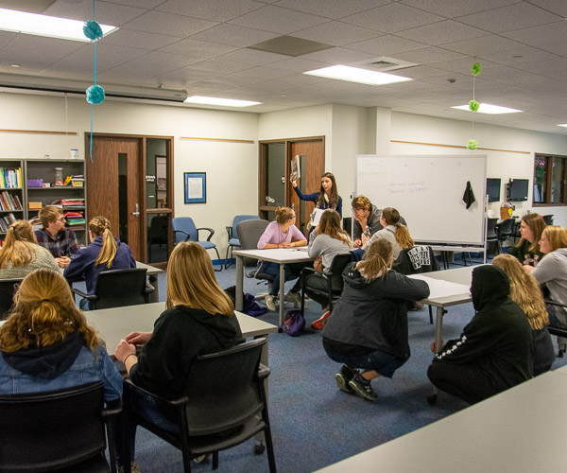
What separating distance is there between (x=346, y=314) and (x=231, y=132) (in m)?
6.31

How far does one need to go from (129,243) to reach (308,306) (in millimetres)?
3482

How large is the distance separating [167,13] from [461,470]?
353 cm

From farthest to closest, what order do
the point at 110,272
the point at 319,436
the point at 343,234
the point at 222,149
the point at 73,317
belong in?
the point at 222,149, the point at 343,234, the point at 110,272, the point at 319,436, the point at 73,317

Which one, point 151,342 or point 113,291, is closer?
point 151,342

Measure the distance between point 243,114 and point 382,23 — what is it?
546cm

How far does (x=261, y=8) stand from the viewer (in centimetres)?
370

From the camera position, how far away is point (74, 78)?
6500 millimetres

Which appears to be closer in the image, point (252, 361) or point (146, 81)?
point (252, 361)

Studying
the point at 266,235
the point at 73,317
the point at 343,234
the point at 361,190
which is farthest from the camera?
the point at 361,190

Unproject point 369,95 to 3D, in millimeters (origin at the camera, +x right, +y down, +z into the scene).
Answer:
(1185, -1936, 7367)

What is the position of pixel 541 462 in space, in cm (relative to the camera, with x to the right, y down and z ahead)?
(70, 61, 145)

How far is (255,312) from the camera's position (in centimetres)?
569

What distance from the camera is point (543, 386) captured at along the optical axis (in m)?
2.06

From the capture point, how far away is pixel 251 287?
7273 millimetres

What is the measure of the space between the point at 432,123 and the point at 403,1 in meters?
6.74

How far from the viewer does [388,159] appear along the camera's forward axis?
24.7ft

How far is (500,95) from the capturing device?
7.36m

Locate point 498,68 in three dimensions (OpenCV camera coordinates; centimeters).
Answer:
(225, -175, 562)

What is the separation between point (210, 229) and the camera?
8.65 meters

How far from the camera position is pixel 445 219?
721cm

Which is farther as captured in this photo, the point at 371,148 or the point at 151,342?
the point at 371,148

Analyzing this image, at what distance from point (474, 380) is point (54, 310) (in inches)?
85.0
